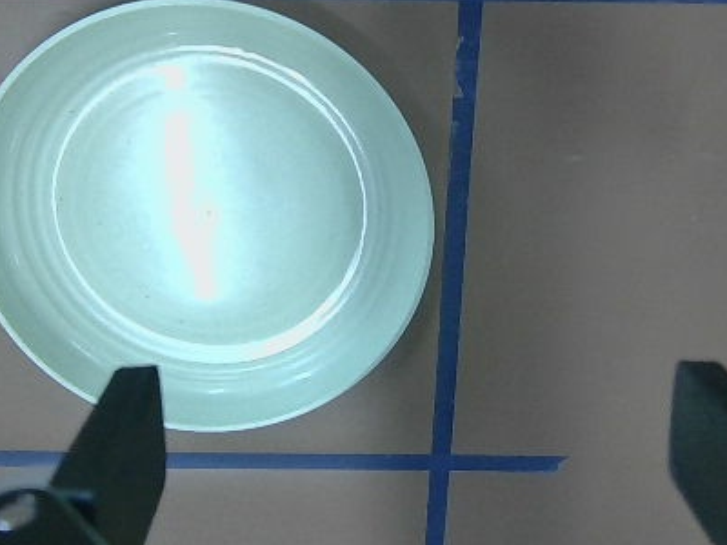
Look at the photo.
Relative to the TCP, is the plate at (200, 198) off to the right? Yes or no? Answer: no
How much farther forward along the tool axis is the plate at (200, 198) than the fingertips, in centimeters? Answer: 21.4
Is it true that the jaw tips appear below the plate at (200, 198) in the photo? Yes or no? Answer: yes
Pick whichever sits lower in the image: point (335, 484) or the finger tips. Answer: point (335, 484)
